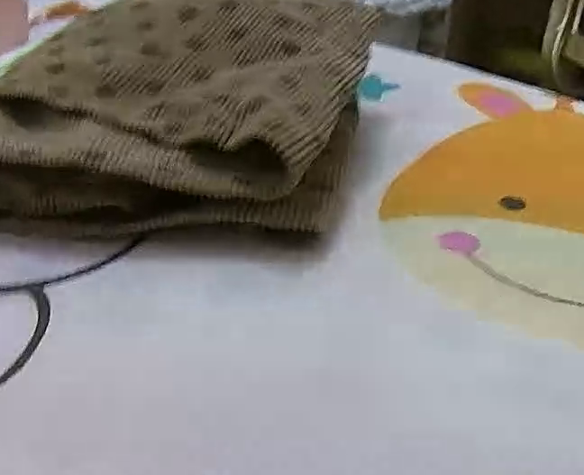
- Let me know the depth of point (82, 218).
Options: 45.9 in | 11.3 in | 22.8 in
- 11.3 in
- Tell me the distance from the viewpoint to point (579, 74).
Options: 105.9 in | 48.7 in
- 48.7 in
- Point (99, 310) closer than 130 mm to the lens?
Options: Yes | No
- No
